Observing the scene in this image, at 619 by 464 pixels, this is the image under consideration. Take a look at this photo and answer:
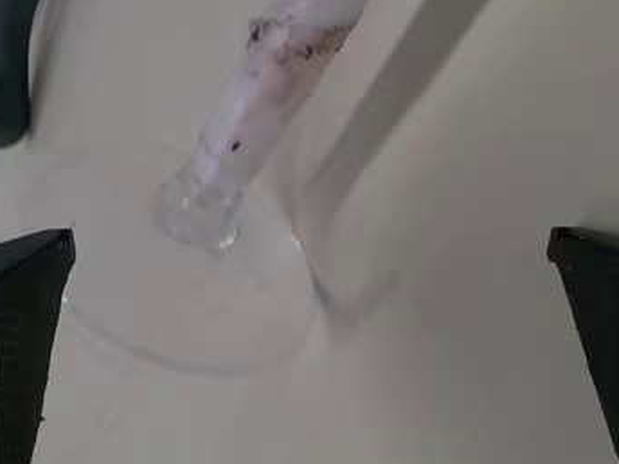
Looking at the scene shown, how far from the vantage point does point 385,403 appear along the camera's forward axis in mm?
150

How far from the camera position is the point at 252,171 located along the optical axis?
14.1 centimetres

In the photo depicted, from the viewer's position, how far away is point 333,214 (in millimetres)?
176

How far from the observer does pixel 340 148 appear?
0.582 feet

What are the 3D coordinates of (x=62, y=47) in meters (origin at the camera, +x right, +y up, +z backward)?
(-0.157, 0.117, -0.433)

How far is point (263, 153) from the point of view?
138 millimetres

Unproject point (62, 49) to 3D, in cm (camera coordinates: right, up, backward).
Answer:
(-15.7, 11.6, -43.2)

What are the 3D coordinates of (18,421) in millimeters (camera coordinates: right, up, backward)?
(-32, -21, -76)

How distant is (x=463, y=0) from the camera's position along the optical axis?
0.146 m

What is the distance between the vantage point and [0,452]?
7.1 cm

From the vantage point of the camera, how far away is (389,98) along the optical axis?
0.164 m

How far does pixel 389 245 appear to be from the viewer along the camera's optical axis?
0.516 feet
